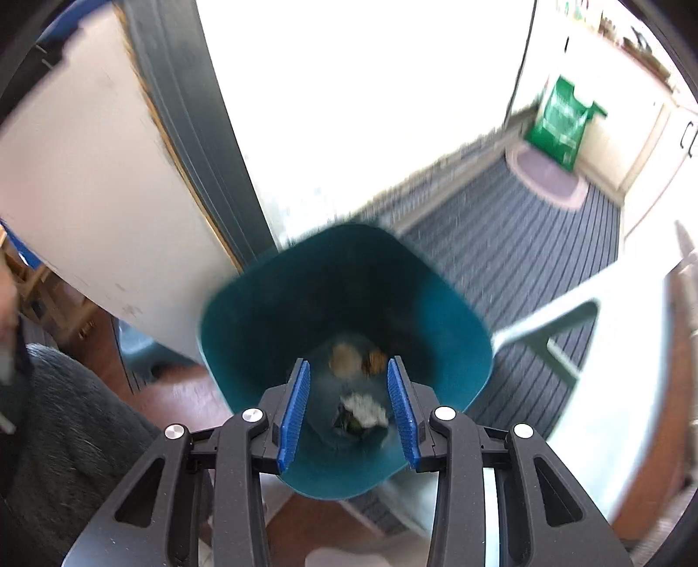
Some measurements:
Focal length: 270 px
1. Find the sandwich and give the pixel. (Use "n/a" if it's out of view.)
n/a
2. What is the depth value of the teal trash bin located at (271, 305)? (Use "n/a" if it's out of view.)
Approximately 310 millimeters.
